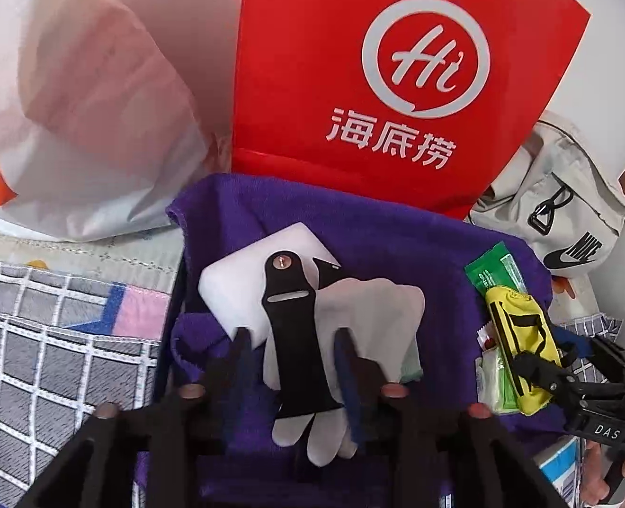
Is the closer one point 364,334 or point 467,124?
point 364,334

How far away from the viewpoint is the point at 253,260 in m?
0.16

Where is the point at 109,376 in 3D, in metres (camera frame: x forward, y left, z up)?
(0.139, 0.127, -0.077)

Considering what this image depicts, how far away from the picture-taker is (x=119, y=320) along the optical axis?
0.526ft

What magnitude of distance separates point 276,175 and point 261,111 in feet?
0.18

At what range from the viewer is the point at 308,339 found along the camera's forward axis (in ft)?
0.45

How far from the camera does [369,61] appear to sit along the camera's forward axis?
0.14 m

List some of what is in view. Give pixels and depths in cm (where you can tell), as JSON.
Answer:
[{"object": "white glove", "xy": [373, 311], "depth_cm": 13.4}, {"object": "purple towel", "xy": [392, 255], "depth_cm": 24.3}, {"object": "white plastic bag", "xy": [59, 98]}, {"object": "red paper bag", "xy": [392, 51], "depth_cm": 13.5}, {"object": "black strap", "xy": [292, 311], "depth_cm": 14.1}, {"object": "white block", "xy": [250, 273], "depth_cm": 15.4}]

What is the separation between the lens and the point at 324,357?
0.13m

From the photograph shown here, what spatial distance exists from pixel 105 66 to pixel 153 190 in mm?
94

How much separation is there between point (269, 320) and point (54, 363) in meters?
0.16

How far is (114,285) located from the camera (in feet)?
0.56

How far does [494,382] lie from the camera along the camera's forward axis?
17.9cm

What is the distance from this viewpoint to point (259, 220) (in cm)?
21.0

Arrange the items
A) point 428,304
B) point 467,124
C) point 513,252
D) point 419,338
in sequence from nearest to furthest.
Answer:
point 467,124 → point 419,338 → point 428,304 → point 513,252

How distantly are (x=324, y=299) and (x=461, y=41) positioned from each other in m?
0.17

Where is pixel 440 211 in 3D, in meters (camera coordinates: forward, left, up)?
(0.249, -0.119, 0.040)

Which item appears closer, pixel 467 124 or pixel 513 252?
pixel 467 124
